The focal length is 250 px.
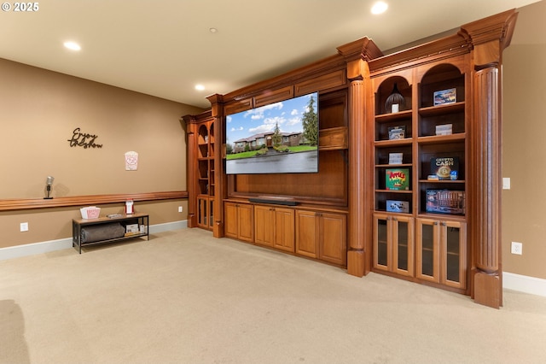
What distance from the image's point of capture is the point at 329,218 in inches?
130

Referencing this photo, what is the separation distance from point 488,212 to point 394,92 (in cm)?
166

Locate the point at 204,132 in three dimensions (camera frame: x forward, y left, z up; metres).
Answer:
(5.79, 1.62, 1.15)

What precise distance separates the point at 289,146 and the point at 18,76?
4.17 metres

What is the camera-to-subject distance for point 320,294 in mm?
2486

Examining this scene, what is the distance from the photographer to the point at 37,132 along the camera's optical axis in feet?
12.6

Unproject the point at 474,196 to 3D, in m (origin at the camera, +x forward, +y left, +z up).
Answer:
(2.37, -1.95, -0.14)

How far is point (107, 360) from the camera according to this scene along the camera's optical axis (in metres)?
1.60

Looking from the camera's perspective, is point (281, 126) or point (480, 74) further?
point (281, 126)

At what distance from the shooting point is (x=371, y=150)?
119 inches

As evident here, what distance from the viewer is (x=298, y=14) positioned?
2582 mm

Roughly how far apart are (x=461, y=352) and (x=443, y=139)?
190 cm

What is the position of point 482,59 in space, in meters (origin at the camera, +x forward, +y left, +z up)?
(2.28, -1.95, 1.14)

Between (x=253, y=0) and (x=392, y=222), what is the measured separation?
2.77 m

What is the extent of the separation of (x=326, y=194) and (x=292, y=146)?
2.87 feet

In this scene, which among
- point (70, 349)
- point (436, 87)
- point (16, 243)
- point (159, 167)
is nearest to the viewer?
point (70, 349)

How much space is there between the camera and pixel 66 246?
13.5 feet

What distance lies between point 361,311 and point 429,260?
108 centimetres

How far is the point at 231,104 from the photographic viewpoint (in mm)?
4609

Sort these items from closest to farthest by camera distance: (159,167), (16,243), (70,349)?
(70,349)
(16,243)
(159,167)

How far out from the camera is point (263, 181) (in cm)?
450

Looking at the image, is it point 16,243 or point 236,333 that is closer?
point 236,333
